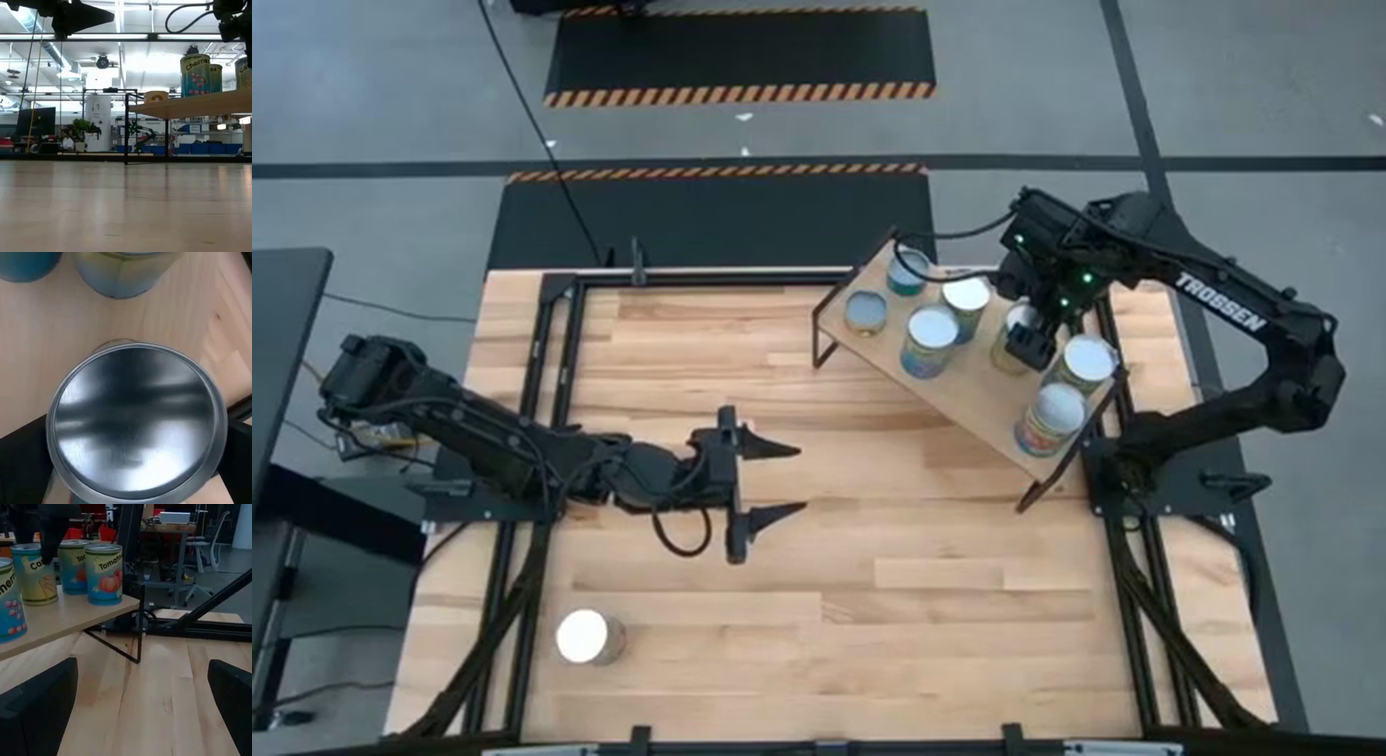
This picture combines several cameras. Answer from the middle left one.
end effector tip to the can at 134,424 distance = 2.6 cm.
